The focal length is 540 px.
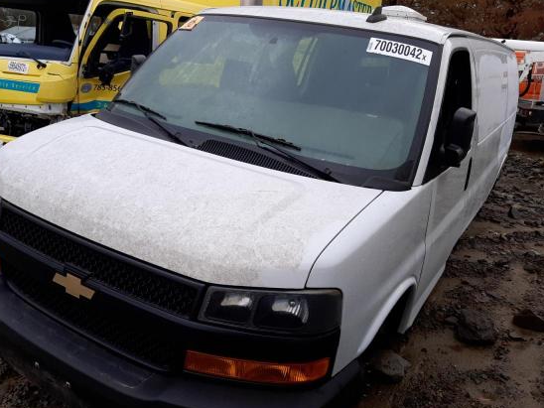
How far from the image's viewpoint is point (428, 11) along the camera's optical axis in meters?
24.8

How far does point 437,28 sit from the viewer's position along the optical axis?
327 cm

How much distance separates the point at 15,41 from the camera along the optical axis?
6468 millimetres

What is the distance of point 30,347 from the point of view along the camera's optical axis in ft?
7.35

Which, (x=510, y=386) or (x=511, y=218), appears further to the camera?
(x=511, y=218)

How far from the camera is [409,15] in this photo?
4142 millimetres

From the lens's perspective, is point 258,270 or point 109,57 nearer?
point 258,270

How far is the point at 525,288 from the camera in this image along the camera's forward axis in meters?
4.86

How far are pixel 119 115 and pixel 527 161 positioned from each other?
995cm

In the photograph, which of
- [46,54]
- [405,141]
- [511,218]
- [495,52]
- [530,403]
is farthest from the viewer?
[511,218]

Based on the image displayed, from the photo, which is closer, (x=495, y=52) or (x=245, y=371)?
(x=245, y=371)

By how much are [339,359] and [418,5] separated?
2606cm

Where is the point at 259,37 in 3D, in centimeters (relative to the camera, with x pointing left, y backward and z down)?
(8, -326, -100)

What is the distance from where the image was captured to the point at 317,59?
3.08m

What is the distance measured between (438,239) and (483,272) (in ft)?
6.96

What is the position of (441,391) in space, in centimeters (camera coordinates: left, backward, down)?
(-103, -328, 114)

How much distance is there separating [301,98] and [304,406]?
5.25ft

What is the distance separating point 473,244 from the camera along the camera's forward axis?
5.81m

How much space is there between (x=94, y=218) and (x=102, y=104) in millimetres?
4048

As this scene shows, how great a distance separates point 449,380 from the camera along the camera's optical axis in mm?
3406

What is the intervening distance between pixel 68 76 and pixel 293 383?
4.50m

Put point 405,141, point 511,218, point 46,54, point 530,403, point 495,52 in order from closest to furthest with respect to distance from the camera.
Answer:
point 405,141 < point 530,403 < point 495,52 < point 46,54 < point 511,218

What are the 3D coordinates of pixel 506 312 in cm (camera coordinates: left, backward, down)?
(-190, -440, 88)
